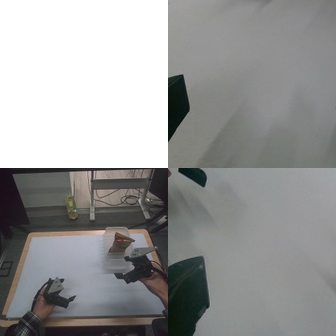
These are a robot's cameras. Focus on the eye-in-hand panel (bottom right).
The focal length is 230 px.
Is the camera more than 5.6 inches away from the spot at pixel (190, 256)?
(1) No
(2) Yes
(2) Yes
Depth reading at the spot at pixel (281, 210)?
(1) 13.5 inches
(2) 2.7 inches
(3) 4.6 inches
(4) 7.8 inches
(1) 13.5 inches
From where this photo was taken, how far away is the spot at pixel (262, 285)?
(1) 22.1 inches
(2) 10.9 inches
(2) 10.9 inches
Give me the range from the camera to the spot at pixel (211, 242).
(1) 3.5 inches
(2) 1.8 inches
(3) 6.7 inches
(4) 12.9 inches
(4) 12.9 inches
